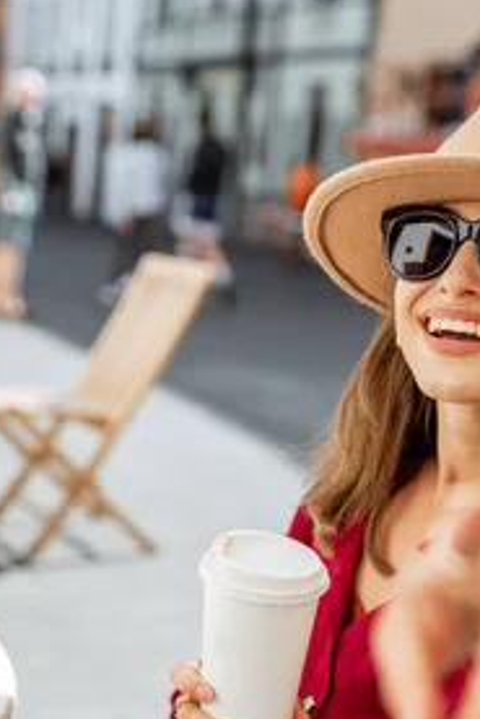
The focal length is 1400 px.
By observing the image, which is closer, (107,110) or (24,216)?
(24,216)

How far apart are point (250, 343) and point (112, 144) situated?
21.1 metres

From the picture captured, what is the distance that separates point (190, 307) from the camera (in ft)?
16.5

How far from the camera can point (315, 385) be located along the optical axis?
30.9ft

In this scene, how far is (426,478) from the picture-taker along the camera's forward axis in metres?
1.71

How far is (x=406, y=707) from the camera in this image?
0.83 meters

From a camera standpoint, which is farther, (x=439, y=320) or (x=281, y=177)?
(x=281, y=177)

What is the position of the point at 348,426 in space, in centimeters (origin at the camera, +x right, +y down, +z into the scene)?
(14, 9, 177)

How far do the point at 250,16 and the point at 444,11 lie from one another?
6.75 meters

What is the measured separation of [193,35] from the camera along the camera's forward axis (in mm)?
28114

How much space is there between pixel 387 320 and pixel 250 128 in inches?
950

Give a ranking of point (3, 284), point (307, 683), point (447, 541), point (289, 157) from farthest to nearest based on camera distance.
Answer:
point (289, 157) > point (3, 284) > point (307, 683) > point (447, 541)

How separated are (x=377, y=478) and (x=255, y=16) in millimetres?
24705

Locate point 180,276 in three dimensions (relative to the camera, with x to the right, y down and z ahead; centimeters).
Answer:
(-22, -30, 521)

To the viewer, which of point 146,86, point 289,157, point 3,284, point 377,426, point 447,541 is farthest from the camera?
point 146,86

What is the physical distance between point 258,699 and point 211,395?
7.38 meters

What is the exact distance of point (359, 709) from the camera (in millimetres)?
1398

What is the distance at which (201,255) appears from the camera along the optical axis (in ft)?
50.7

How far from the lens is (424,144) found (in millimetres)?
17091

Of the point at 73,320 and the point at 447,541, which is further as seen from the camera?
the point at 73,320

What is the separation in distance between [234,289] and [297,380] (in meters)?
6.31

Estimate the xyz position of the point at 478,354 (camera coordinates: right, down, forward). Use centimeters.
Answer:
(25, 0, 151)

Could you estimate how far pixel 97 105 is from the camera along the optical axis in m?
33.6
